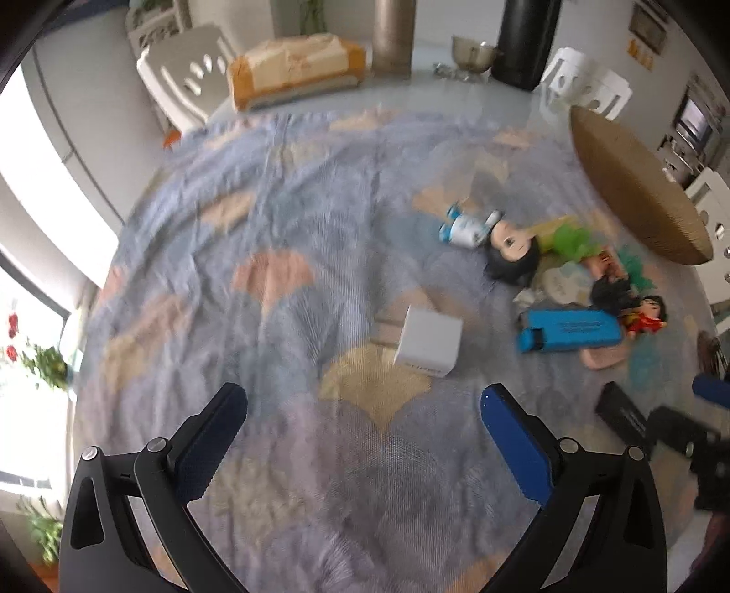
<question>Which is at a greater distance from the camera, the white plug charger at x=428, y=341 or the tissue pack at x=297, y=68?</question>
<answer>the tissue pack</answer>
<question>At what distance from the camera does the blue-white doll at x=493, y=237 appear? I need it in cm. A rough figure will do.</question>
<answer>15 cm</answer>
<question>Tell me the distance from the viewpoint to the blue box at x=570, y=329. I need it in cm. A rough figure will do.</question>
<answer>14 cm</answer>
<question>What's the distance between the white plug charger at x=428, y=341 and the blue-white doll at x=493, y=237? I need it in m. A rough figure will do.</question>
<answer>0.08 m</answer>
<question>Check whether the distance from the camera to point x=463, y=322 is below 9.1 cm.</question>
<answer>no</answer>
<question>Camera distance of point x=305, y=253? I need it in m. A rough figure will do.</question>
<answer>0.18 m</answer>
